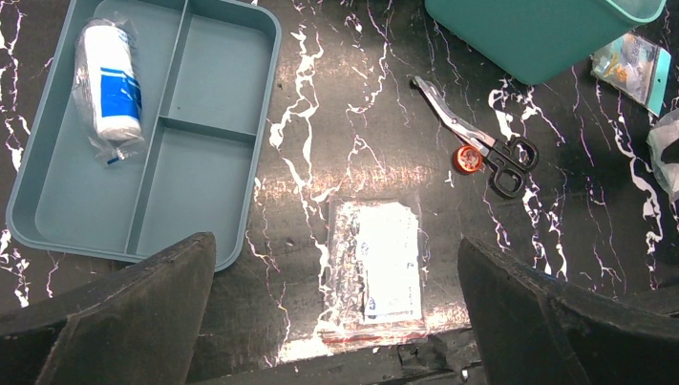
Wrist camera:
Prompt: Range to the wrapped bandage roll at (108,87) (m)? A rough figure will do.
Response: Around 0.30 metres

Prompt: Range to the small orange roll at (466,160) (m)? A rough figure will do.
Response: Around 0.38 metres

Prompt: Range to the point at (481,98) (m)? A rough figure will do.
Response: Around 0.40 metres

